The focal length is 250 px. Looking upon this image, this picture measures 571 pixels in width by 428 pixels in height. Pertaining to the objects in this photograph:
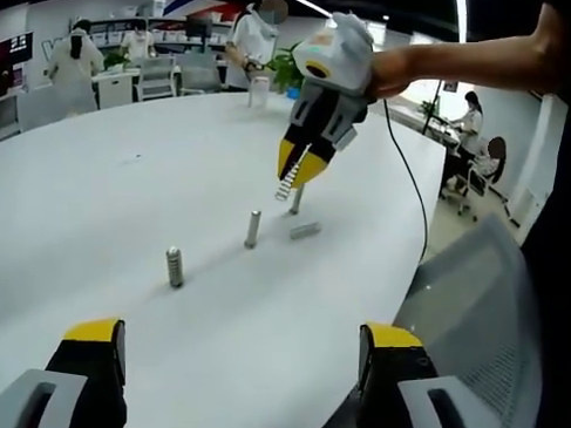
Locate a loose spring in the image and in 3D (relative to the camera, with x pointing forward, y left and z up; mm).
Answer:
(305, 231), at (384, -31, -27)

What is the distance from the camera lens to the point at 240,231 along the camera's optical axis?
14.22 inches

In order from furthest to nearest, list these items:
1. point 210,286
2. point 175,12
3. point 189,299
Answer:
point 175,12, point 210,286, point 189,299

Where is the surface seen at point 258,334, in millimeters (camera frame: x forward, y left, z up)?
(236, 25, -126)

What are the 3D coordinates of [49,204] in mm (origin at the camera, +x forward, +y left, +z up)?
(293, 417, 17)

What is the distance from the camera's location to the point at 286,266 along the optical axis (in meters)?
0.324

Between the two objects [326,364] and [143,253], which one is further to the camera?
[143,253]

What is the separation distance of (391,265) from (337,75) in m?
0.292

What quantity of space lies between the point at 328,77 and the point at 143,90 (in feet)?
9.951

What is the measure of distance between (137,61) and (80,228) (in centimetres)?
371.1

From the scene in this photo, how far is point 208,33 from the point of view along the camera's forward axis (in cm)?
317.6

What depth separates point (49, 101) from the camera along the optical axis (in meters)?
0.672

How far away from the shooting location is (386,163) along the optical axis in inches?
30.71

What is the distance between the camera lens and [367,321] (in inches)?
10.88

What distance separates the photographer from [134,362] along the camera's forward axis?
171 millimetres

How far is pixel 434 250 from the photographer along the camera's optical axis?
6.091 ft

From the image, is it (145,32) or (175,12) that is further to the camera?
(175,12)

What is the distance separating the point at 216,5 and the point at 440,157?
649.8 centimetres
